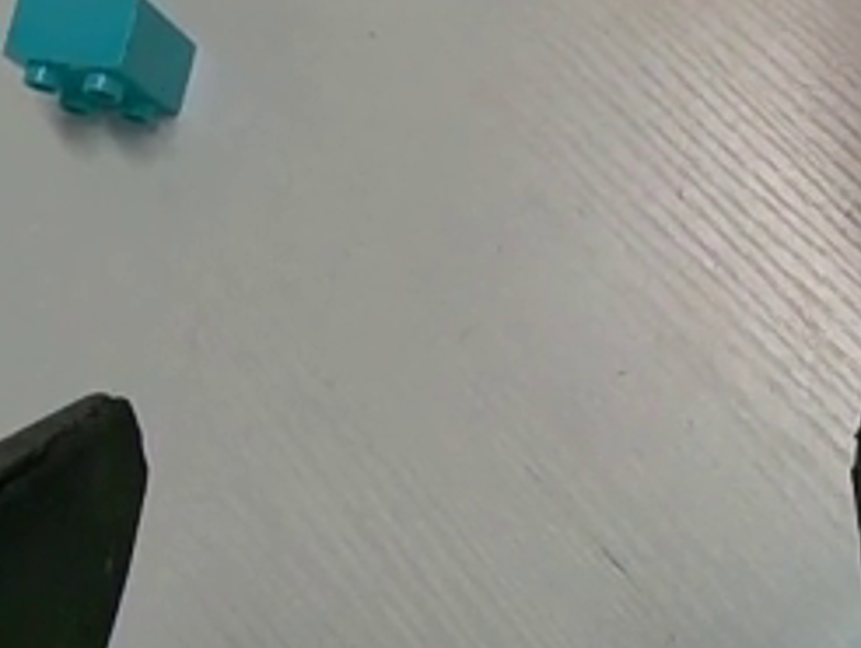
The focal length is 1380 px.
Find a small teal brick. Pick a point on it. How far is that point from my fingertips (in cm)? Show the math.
Where the fingertips would meet: pixel (496, 432), depth ≈ 14.9 cm
Small teal brick: pixel (99, 50), depth ≈ 31.6 cm
Ahead = object depth − fingertip depth = 31.6 − 14.9 = 16.7 cm
Right of the fingertips ≈ -9.9 cm
Down from the fingertips ≈ -6.9 cm
Distance = √(ahead² + right² + down²) = √(16.7² + (-9.9)² + (-6.9)²) = 20.6 cm
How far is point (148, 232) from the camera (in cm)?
33.7
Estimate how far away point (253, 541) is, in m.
0.314
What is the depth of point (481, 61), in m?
0.332
